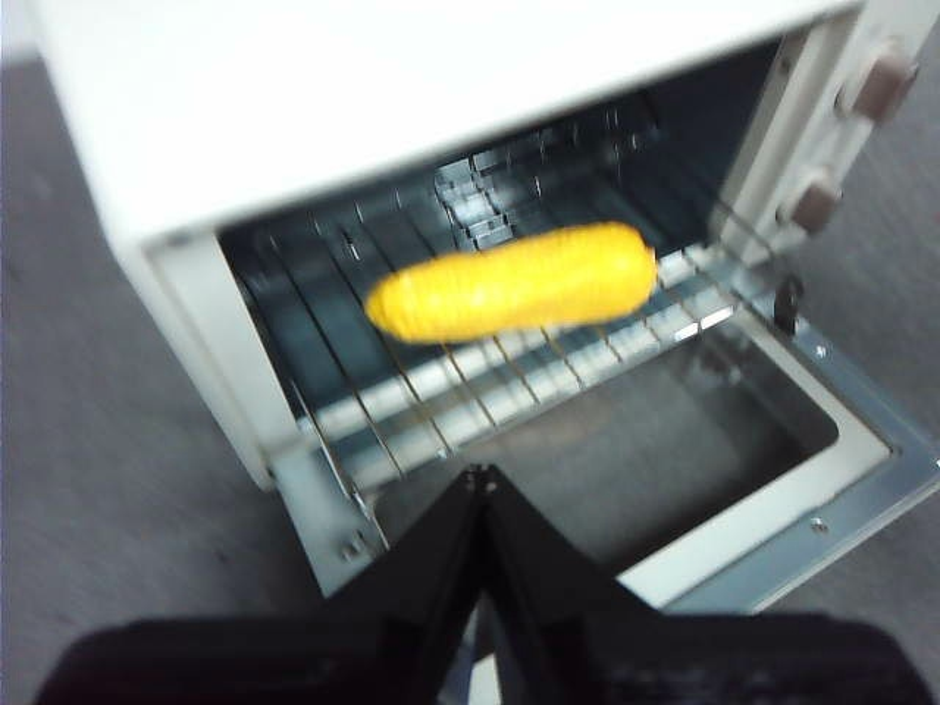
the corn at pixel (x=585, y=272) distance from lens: 29.5 centimeters
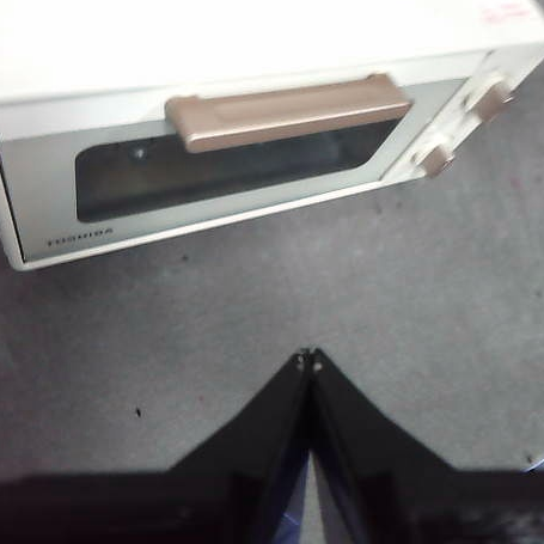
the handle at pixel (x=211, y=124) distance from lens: 25.7 centimeters
